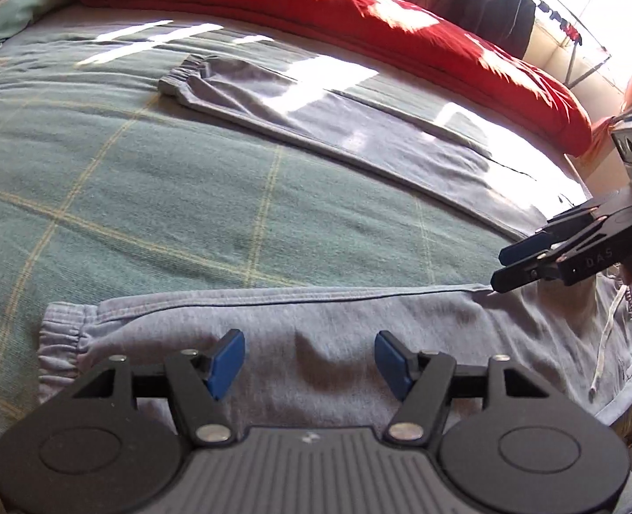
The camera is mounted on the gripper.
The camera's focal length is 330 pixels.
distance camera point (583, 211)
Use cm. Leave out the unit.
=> 22.2
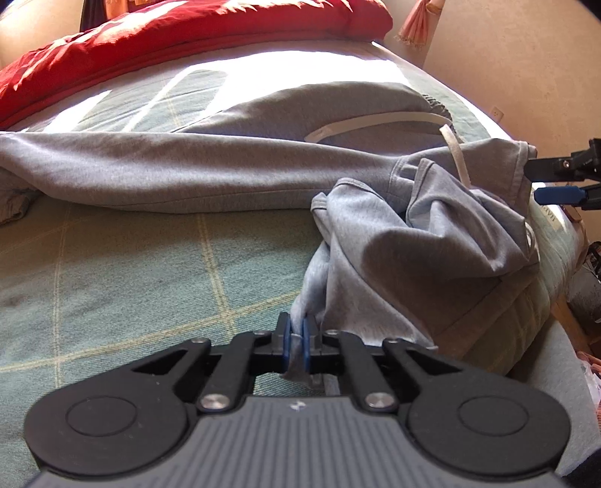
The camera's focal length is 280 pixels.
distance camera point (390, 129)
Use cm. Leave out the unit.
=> 34.6
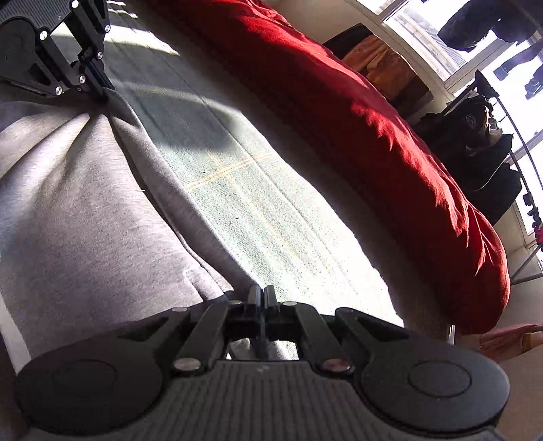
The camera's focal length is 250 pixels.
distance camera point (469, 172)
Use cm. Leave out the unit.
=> 89.3
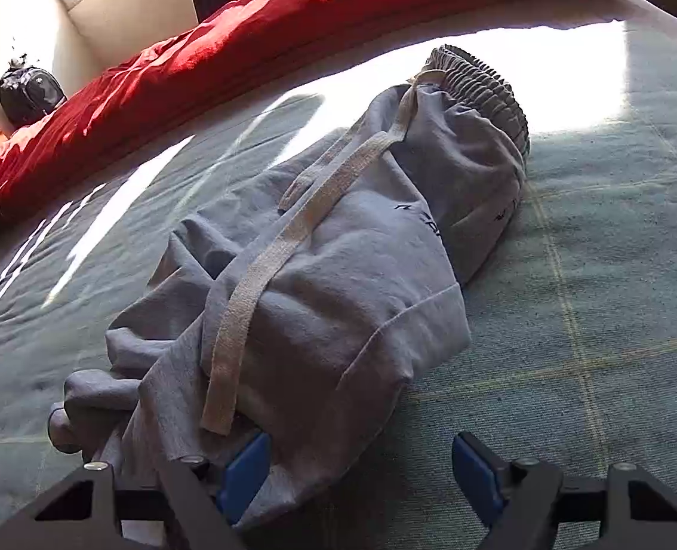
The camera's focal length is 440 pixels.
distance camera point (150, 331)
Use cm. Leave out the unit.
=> 30.8
